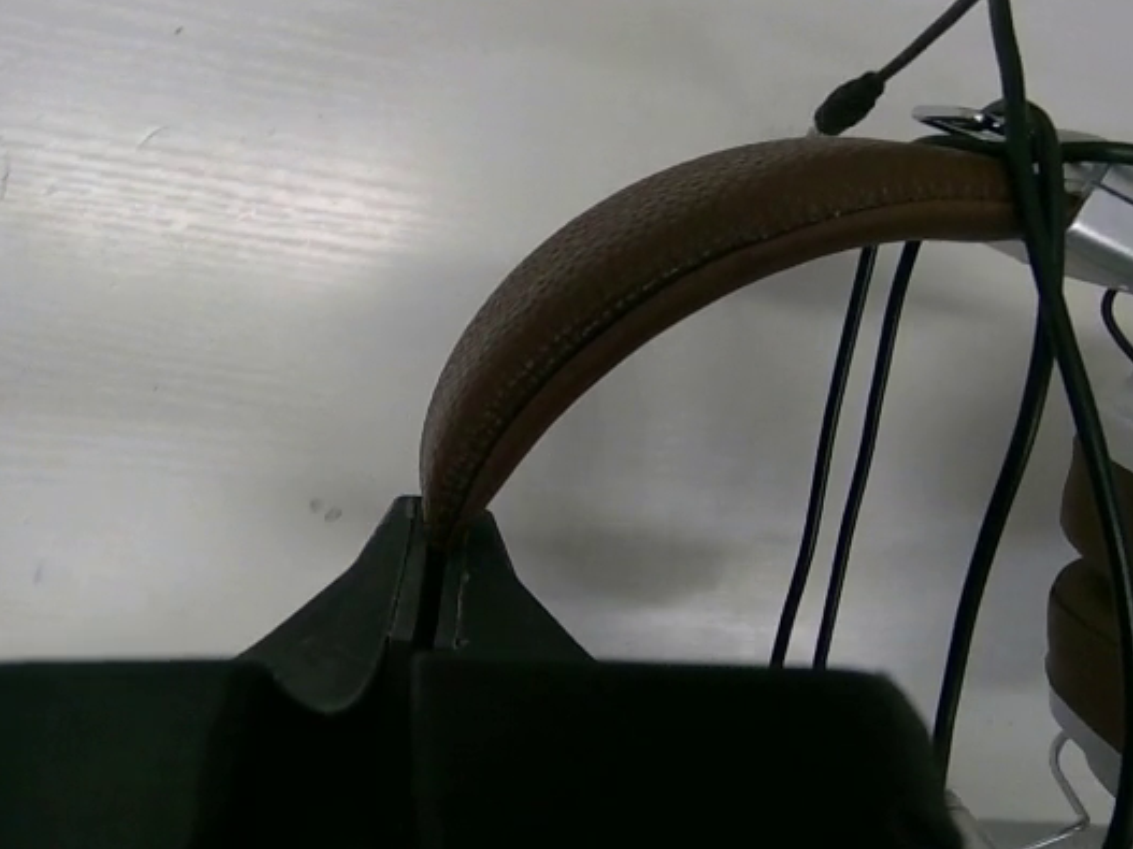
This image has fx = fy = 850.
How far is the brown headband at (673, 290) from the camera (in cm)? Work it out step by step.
True size ~ 7.9 cm
Edges: (427, 425), (938, 146)
Size in the image = sqrt((938 - 427)**2 + (425 - 146)**2) = 582 px
Distance = focal length * true size / size in the image = 850 * 7.9 / 582 = 11.5 cm
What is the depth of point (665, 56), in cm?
21.8
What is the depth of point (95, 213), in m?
0.211
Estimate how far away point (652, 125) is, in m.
0.221
